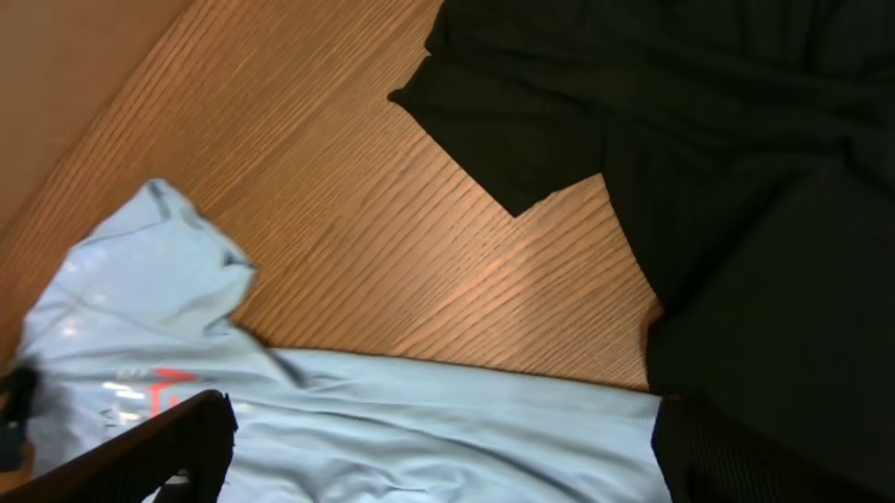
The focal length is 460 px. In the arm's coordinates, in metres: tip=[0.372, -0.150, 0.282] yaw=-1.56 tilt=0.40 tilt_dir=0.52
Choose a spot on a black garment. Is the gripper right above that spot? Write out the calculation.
Black garment: pixel (713, 99)
Where the gripper would land: (515, 264)
Gap right in the image ≈ 0.141 m
Gap up in the image ≈ 0.126 m
Image right, in the arm's axes = (cos(yaw), sin(yaw)) = (cos(-1.56), sin(-1.56)) = (0.011, -1.000)
Image up, in the arm's axes = (-sin(yaw), cos(yaw)) = (1.000, 0.011)
Move = gap right * image right + gap up * image up = 0.141 * (0.011, -1.000) + 0.126 * (1.000, 0.011) = (0.128, -0.140) m
Target = tip + move = (0.372, -0.150) + (0.128, -0.140) = (0.500, -0.290) m
Length of the move = sqrt(0.128^2 + (-0.140)^2) = 0.190 m
Lined up (within 0.02 m)? 0.190 >= 0.02, so no
